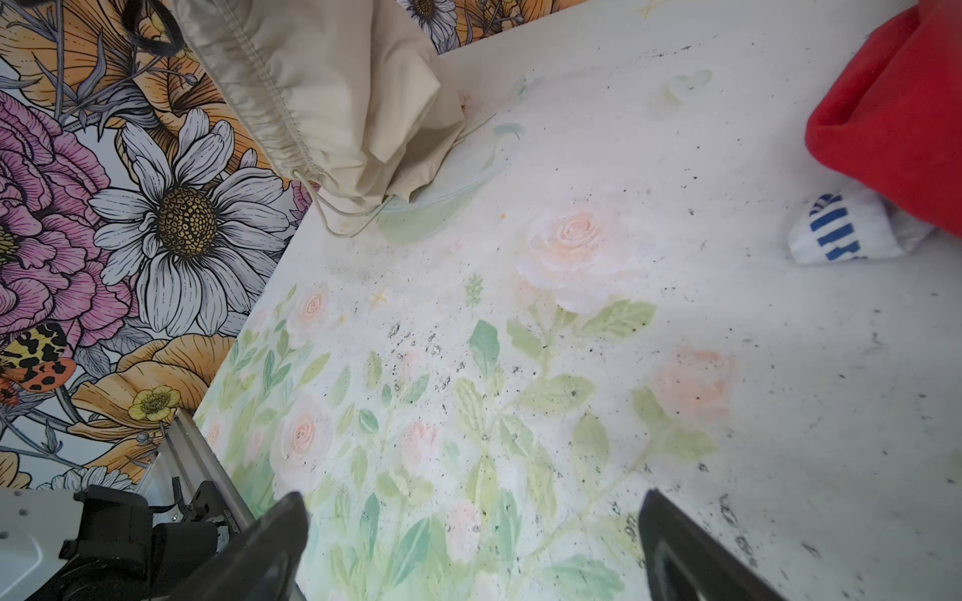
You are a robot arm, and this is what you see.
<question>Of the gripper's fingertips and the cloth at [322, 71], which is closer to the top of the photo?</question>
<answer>The cloth at [322, 71].</answer>
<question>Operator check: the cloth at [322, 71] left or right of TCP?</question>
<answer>Left.</answer>
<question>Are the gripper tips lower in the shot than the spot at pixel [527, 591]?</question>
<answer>No.</answer>
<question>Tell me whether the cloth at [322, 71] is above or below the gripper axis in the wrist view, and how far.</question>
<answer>0.136 m up.</answer>
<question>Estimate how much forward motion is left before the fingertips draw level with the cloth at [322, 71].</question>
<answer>0.313 m.</answer>
